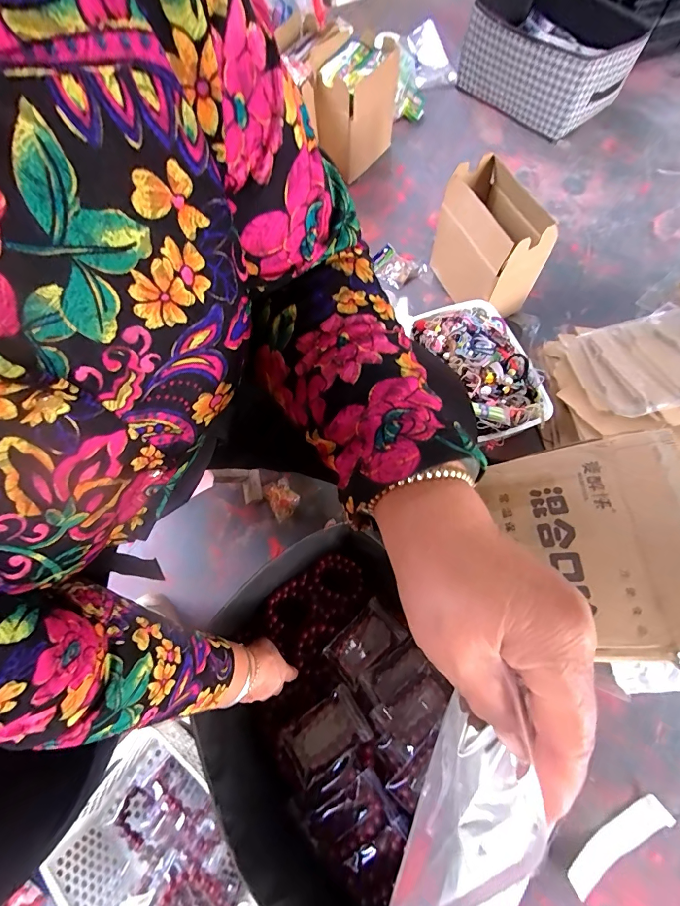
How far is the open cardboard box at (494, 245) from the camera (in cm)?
82.4
